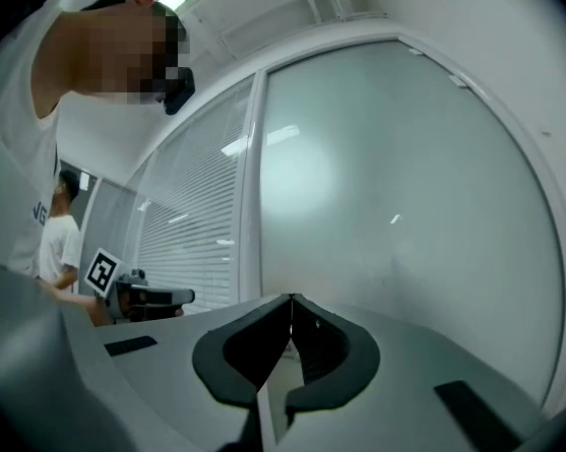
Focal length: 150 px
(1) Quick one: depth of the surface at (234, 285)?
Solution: 36.3 centimeters
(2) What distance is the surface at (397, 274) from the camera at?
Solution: 26.0 centimeters
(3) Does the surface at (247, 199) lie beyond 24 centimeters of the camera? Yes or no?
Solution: yes
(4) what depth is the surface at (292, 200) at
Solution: 41.0 centimeters
